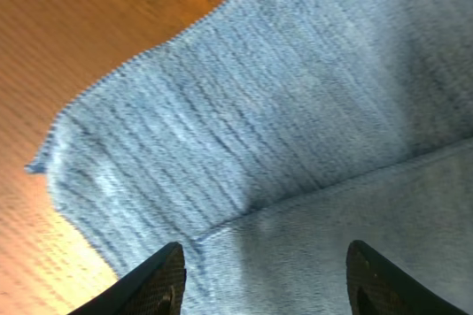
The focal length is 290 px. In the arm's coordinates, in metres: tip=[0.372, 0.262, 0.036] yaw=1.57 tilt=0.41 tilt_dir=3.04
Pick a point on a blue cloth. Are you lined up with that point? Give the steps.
Blue cloth: at (306, 96)
Where the gripper would land: (258, 228)
Offset right in the picture ≈ 0.022 m
Offset up in the picture ≈ 0.064 m
Picture right, in the arm's axes = (cos(yaw), sin(yaw)) = (cos(1.57), sin(1.57)) = (0.001, 1.000)
Picture up, in the arm's axes = (-sin(yaw), cos(yaw)) = (-1.000, 0.001)
Move = offset right · picture right + offset up · picture up = 0.022 · (0.001, 1.000) + 0.064 · (-1.000, 0.001) = (-0.064, 0.022) m
Target = tip + move = (0.372, 0.262) + (-0.064, 0.022) = (0.308, 0.284) m
Distance to move = √((-0.064)² + 0.022²) = 0.068 m
Lined up (within 0.02 m)? 0.068 ≥ 0.02, so no
